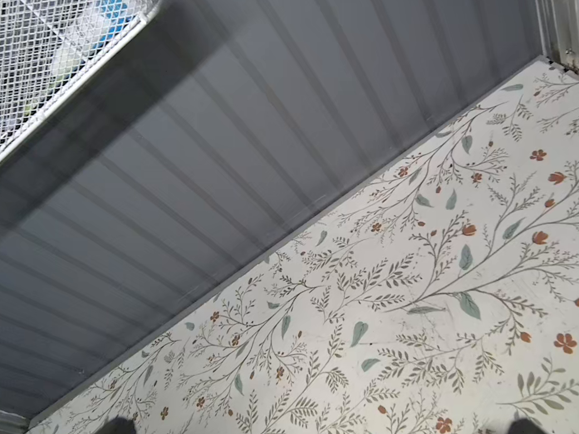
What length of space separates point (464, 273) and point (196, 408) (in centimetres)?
40.3

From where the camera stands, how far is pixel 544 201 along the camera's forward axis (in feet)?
1.272

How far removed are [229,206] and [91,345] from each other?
40.0 centimetres

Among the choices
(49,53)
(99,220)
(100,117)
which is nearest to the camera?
(49,53)

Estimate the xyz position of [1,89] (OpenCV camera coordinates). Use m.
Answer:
(-0.264, -0.110, 0.373)

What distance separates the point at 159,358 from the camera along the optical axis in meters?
0.654

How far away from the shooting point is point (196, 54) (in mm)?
465

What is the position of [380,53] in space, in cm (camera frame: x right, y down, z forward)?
(12.3, -20.5, 49.6)

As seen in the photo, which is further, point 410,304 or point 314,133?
point 314,133

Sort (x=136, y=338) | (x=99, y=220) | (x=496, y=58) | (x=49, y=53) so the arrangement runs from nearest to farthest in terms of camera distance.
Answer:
(x=49, y=53) < (x=496, y=58) < (x=99, y=220) < (x=136, y=338)

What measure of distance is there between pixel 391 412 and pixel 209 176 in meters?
0.383

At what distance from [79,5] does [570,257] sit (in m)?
0.494

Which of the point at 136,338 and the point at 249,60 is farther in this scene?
the point at 136,338

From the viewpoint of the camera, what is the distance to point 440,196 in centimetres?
47.8

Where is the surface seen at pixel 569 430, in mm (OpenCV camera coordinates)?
(222, 159, 275)

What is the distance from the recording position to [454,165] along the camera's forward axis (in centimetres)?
49.2

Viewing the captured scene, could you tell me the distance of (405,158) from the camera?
559 millimetres

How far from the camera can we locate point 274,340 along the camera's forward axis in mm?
519

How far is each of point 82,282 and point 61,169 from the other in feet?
0.667

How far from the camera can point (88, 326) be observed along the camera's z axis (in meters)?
0.711

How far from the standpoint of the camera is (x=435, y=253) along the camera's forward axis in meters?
0.437

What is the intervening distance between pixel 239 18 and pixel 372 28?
166 millimetres

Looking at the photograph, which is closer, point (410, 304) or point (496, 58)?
point (410, 304)
